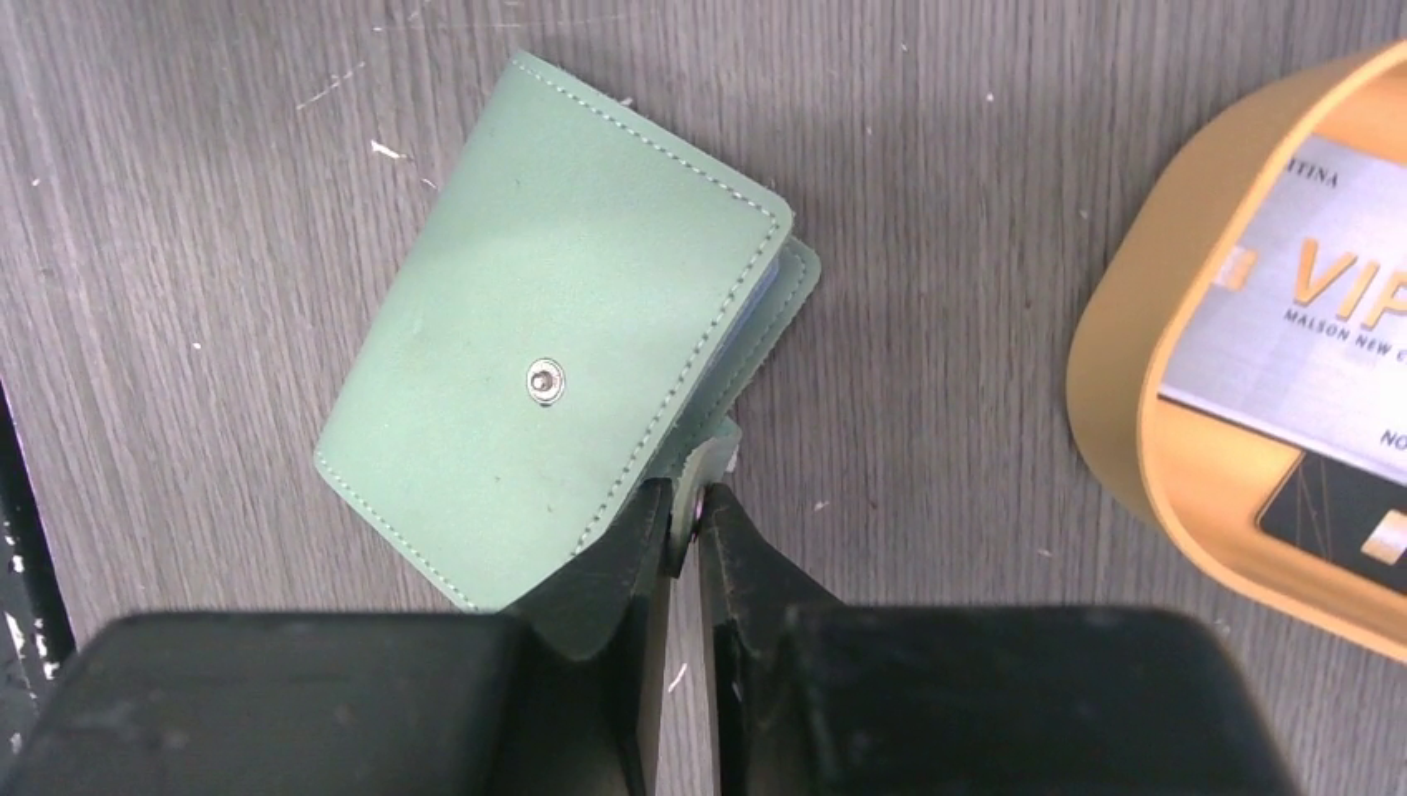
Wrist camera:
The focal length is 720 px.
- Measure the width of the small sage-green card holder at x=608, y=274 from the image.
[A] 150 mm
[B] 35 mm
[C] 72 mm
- [C]
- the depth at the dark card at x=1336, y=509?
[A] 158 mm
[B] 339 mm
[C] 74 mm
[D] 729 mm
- [A]
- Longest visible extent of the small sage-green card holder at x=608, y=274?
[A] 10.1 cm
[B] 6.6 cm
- [A]
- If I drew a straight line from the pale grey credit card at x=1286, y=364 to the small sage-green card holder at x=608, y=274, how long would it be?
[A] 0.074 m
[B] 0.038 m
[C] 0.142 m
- [C]
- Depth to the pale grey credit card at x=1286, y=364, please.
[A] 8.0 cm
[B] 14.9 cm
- [B]
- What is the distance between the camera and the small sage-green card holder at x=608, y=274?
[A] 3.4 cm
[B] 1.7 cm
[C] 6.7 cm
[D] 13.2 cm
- [D]
